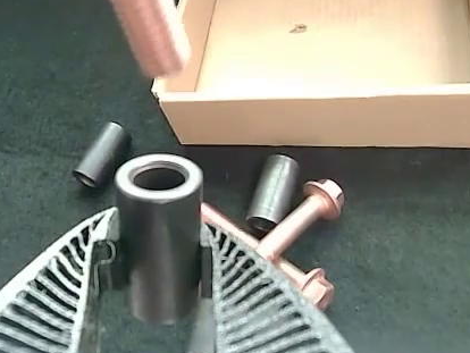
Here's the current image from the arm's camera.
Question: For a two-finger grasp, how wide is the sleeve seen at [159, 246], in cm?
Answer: 1.8 centimetres

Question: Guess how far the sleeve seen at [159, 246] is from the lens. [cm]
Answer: 11.5 centimetres

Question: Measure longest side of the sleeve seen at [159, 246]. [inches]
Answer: 1.6 inches

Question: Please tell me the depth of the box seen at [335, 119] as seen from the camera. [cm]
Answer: 25.5 centimetres

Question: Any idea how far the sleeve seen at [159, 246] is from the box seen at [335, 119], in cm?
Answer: 16.6 centimetres

